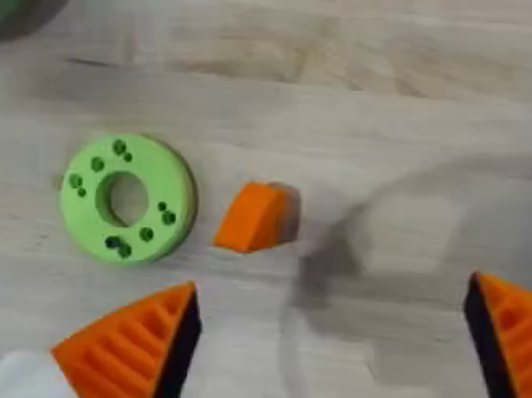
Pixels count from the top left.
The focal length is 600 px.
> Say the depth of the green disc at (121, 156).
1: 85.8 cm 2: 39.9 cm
2
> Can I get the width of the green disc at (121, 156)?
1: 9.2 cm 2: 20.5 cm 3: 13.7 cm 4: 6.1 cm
1
